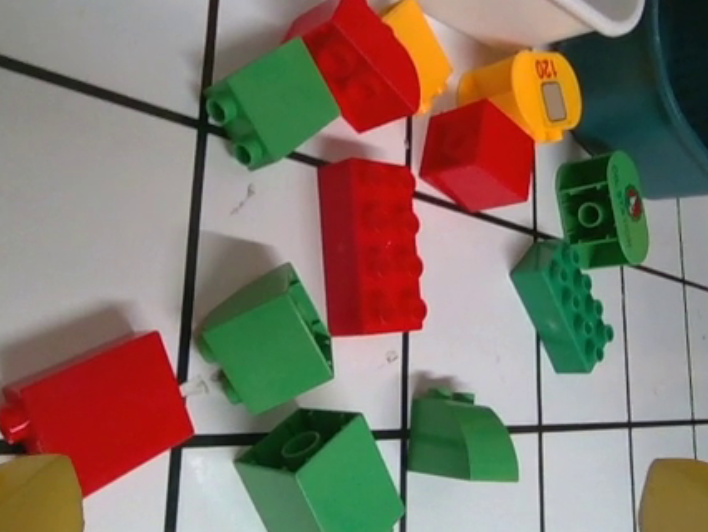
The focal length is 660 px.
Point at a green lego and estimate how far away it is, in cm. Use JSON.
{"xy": [318, 482], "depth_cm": 19.0}
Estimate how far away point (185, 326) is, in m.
0.20
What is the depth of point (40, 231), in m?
0.18
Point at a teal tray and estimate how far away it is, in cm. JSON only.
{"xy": [655, 103], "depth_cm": 34.1}
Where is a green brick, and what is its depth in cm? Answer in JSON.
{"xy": [266, 336], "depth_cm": 19.4}
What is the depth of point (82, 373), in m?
0.17
